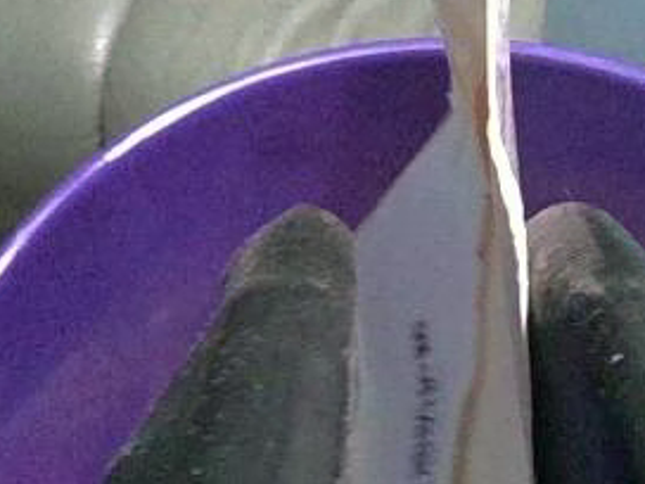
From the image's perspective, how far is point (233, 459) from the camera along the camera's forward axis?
0.205 feet

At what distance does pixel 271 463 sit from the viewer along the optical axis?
62mm

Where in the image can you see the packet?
(444, 352)

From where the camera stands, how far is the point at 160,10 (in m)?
0.59

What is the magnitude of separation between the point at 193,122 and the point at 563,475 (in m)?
0.26

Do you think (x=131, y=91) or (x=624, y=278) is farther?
(x=131, y=91)

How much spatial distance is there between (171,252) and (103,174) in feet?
0.16

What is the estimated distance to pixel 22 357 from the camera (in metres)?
0.30

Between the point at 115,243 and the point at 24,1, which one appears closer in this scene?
the point at 115,243

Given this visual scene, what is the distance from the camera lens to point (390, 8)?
0.57 metres

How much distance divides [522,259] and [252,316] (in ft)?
0.09

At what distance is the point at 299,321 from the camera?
7.3cm

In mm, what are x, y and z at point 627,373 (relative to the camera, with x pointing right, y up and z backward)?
(22, -9, -68)

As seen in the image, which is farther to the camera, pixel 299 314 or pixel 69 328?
pixel 69 328

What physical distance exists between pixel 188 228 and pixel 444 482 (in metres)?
0.24

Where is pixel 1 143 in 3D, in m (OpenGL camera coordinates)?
(-0.202, 0.063, -0.611)

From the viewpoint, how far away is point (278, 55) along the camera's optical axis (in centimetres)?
55.3

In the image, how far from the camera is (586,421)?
71 millimetres
